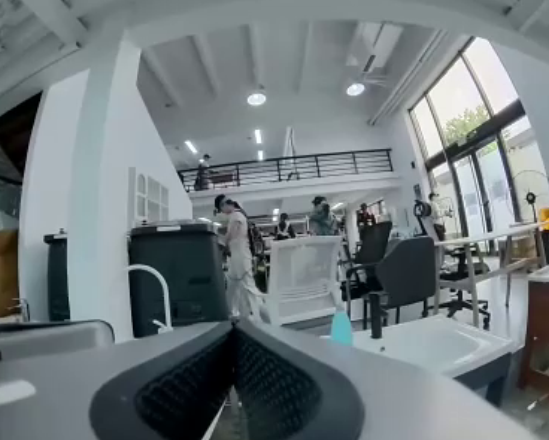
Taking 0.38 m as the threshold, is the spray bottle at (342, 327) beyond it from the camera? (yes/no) Yes
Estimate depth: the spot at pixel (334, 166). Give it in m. 6.63 m
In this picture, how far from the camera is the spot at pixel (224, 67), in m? 5.19 m
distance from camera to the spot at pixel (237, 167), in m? 6.79 m
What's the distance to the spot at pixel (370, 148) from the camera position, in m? 6.65 m
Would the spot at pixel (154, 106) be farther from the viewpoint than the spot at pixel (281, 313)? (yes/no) Yes
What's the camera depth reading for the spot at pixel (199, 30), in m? 1.19 m
